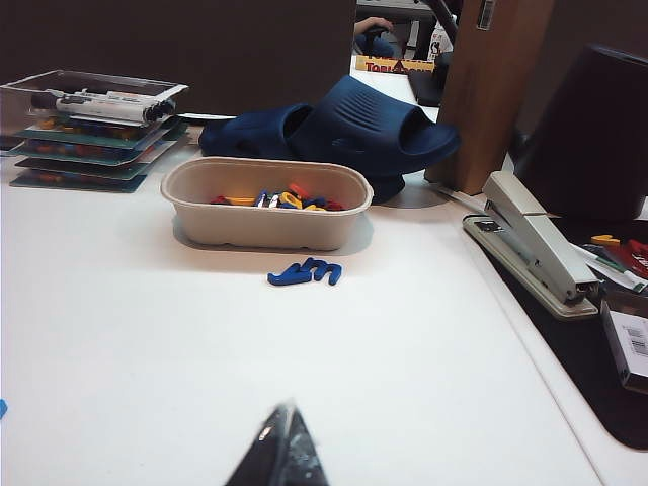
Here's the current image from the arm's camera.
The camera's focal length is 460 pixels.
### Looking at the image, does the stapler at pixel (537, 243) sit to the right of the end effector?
Yes

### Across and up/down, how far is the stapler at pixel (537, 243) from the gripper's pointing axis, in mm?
Right 177 millimetres, down 122 millimetres

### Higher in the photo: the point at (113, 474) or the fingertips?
The fingertips

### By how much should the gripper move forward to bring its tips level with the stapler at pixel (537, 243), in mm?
Approximately 271 millimetres

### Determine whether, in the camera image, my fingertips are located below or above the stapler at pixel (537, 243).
Below

